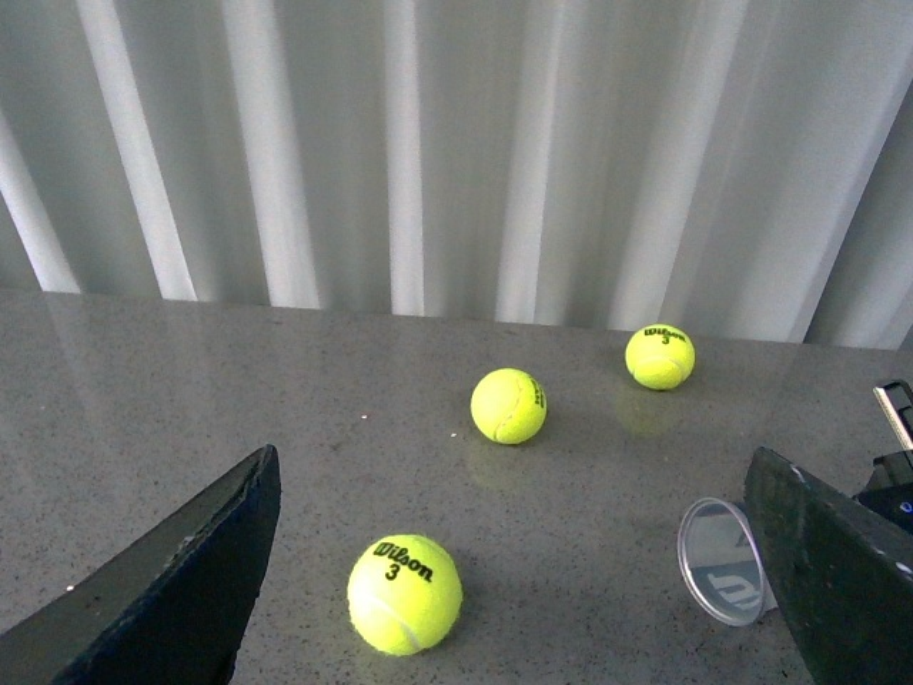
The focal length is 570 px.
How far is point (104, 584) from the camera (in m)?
0.066
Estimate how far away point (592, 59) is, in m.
0.554
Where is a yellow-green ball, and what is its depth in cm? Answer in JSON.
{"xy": [404, 581], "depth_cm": 31.8}
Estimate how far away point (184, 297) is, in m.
0.721
